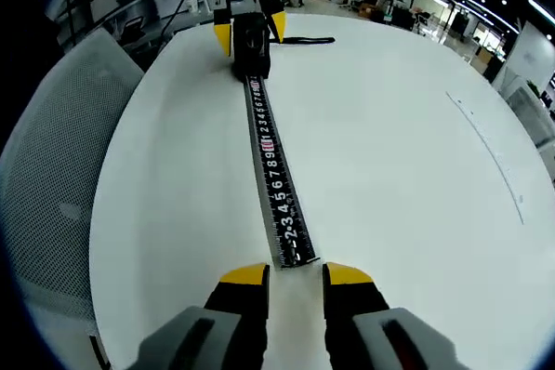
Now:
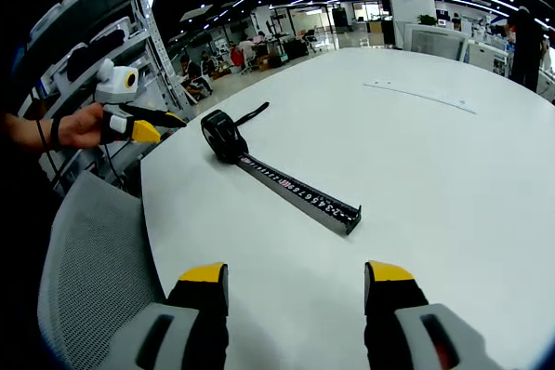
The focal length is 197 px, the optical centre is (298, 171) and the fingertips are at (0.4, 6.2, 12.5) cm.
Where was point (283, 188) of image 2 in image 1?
[259, 149]
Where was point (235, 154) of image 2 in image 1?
[249, 72]
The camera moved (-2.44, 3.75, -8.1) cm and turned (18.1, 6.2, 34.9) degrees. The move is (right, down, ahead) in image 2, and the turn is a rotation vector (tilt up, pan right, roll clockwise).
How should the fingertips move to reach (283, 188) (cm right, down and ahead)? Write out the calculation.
Same point in image 1: (259, 149)
Lens distortion: small
Without the rotation = (259, 149) rotated by (-18.1, -6.2, -34.9) degrees = (249, 243)
Disparity in y = 243 − 188 = 55 px
Pixels from centre = 243 − 171 = 72 px
Depth = (focal length × move down − pixels from centre × move ahead) / disparity = (197 × 3.75 − 72 × (-8.1)) / 55 = (738.75 − (-583.2)) / 55 = 1321.95 / 55 = 24.0 cm
Right of the camera = (x − centre x) × depth / focal length = (283 − 298) × 24.0 / 197 = -1.8 cm
Down from the camera = (y − centre y) × depth / focal length = (188 − 171) × 24.0 / 197 = 2.1 cm
From the fingertips = (right, down, depth) − fingertips = (-1.8, 2.1, 24.0) − (0.4, 6.2, 12.5) = (-2.2, -4.1, 11.5) cm
If I closed now, would that point be between the fingertips? no
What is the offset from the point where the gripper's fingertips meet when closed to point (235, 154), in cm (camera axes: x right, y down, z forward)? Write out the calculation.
Same point in image 1: (249, 72)
Lens distortion: too large to triangulate
Estimated depth ≈ 32.2 cm
Right of the camera ≈ -10.7 cm
Down from the camera ≈ -2.8 cm
From the fingertips = (right, down, depth) − fingertips = (-10.7, -2.8, 32.2) − (0.4, 6.2, 12.5) = (-11.1, -9.0, 19.7) cm
If I closed now, would that point be between the fingertips? no
